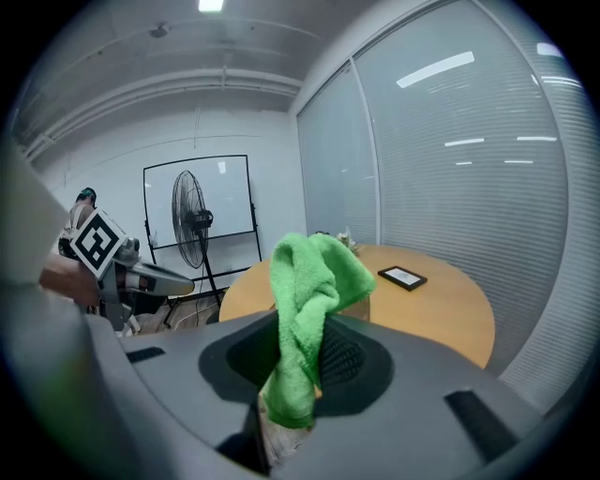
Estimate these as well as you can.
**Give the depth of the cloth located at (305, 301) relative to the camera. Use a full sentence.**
The estimated depth of the cloth located at (305, 301) from the camera is 93 millimeters.

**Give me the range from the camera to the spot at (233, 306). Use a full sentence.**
The depth of the spot at (233, 306) is 400 millimeters.

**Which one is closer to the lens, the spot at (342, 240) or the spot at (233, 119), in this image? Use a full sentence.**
Weighing the spot at (342, 240) against the spot at (233, 119) for camera distance, the nearer is the spot at (342, 240).

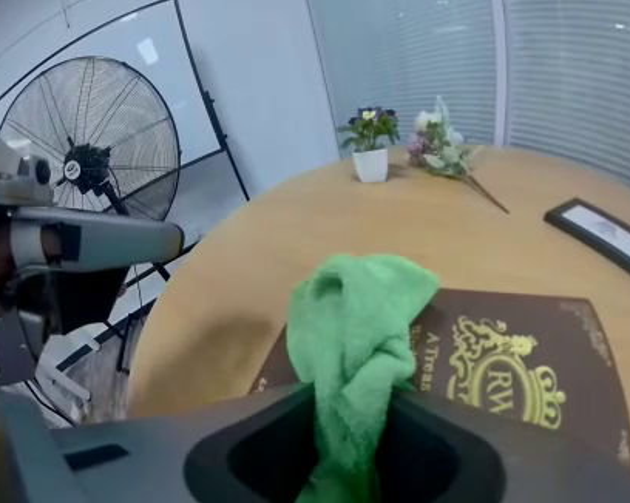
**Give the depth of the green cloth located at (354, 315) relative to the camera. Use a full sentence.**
The estimated depth of the green cloth located at (354, 315) from the camera is 95 millimeters.

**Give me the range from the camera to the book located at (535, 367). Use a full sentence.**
The depth of the book located at (535, 367) is 84 millimeters.

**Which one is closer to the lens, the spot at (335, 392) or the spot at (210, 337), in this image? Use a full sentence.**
Weighing the spot at (335, 392) against the spot at (210, 337) for camera distance, the nearer is the spot at (335, 392).

